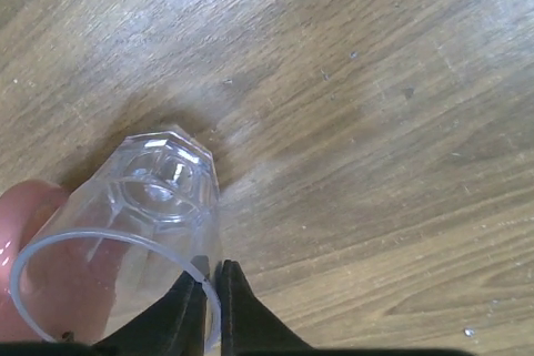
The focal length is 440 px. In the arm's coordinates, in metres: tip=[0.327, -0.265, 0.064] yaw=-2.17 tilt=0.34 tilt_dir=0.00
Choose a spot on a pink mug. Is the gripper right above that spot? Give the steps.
Pink mug: pixel (3, 258)
Spot straight below the gripper: (240, 197)
Offset right in the image ≈ -0.060 m
Offset up in the image ≈ 0.013 m, ignoring height (the point only appears below the landing spot because of the viewpoint)
Image right, in the arm's axes = (cos(yaw), sin(yaw)) = (cos(-2.17), sin(-2.17)) = (-0.564, -0.826)
Image up, in the arm's axes = (-sin(yaw), cos(yaw)) = (0.826, -0.564)
Move = offset right × image right + offset up × image up = -0.060 × (-0.564, -0.826) + 0.013 × (0.826, -0.564) = (0.045, 0.042) m
Goal = tip + move = (0.327, -0.265) + (0.045, 0.042) = (0.372, -0.223) m
Distance to move = √(0.045² + 0.042²) = 0.062 m
Lined up (within 0.02 m)? 0.062 ≥ 0.02, so no
